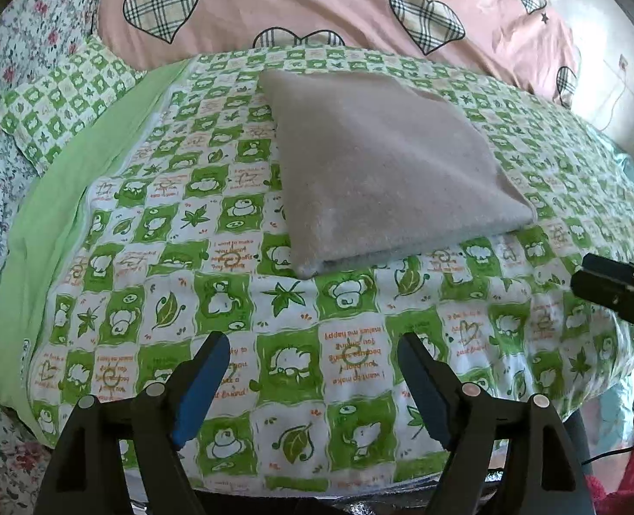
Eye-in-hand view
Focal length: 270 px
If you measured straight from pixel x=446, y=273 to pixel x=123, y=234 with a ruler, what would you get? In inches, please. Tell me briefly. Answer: That's roughly 10.8in.
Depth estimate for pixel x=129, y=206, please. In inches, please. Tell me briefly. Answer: Roughly 8.5in from the viewpoint.
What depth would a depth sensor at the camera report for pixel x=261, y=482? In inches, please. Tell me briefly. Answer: That's 4.2in.
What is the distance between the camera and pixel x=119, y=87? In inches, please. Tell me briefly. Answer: Approximately 15.3in.
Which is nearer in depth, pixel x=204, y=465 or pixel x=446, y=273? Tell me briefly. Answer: Pixel x=204, y=465 is nearer.
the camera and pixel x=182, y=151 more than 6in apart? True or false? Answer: True.
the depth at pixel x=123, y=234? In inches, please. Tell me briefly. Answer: It's roughly 7.7in from the lens.
